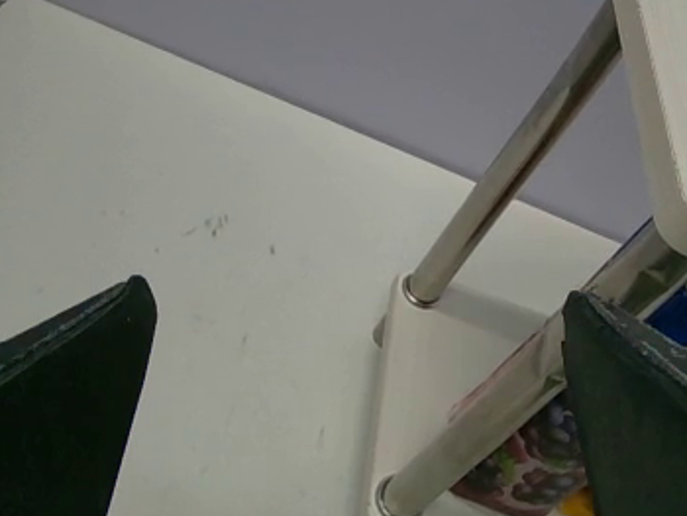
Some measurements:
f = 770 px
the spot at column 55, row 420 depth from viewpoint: 113 millimeters.
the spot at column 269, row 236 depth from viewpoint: 631 millimeters.
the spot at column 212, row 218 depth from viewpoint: 622 millimeters.
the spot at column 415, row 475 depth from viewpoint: 430 millimeters.
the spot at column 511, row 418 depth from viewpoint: 358 millimeters.
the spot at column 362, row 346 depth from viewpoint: 598 millimeters.
